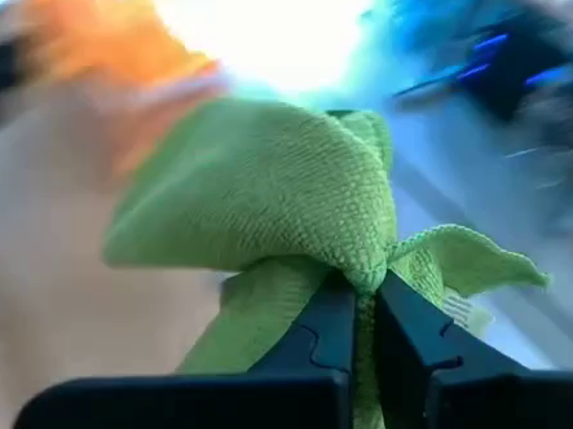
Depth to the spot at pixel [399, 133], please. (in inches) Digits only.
87.5

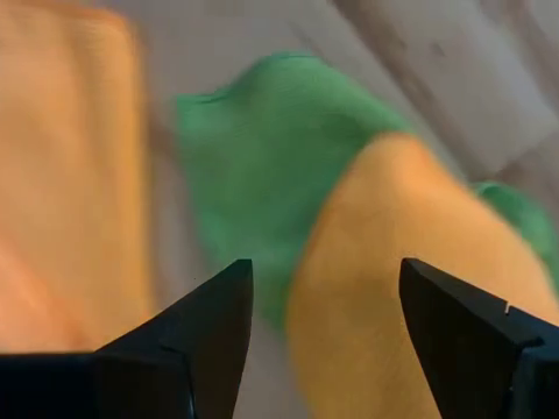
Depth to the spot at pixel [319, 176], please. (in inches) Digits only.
6.1

